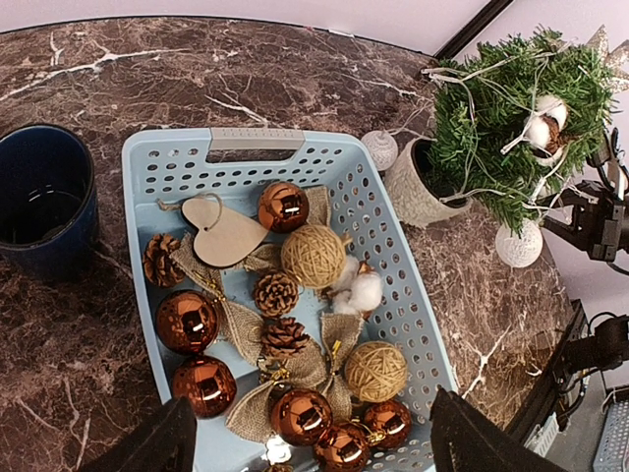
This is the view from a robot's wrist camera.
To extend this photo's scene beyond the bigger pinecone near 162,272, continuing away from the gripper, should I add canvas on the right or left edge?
Left.
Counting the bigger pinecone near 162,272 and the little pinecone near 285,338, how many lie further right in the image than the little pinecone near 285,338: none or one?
None.
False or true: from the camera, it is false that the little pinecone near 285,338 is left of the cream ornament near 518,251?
False.
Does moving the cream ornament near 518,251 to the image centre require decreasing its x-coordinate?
Yes.
